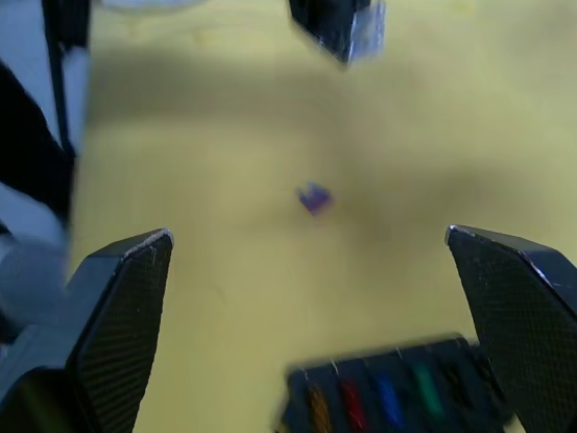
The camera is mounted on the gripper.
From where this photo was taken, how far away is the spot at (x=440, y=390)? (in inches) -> It's roughly 6.8 inches from the lens.
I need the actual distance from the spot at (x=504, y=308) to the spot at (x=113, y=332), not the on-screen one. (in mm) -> Somewhere around 72 millimetres.
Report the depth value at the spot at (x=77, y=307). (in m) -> It's 0.062 metres away.
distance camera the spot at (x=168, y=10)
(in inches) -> The spot at (x=168, y=10) sits about 13.9 inches away.
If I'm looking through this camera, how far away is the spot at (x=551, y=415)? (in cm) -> That's 6.9 centimetres.
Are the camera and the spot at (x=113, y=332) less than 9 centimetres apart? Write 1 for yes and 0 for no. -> 1
